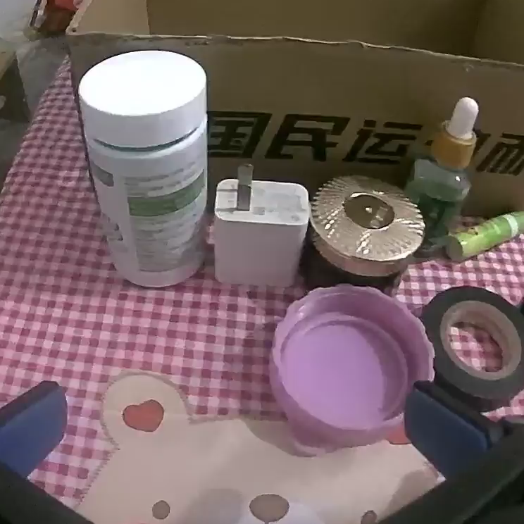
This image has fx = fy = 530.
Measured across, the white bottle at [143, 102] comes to 4.8 centimeters.
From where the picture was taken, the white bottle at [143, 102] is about 18.4 centimeters away.
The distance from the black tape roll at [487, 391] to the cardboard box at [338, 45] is 16.9 centimeters.
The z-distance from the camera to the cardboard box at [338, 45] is 20.9 centimeters.
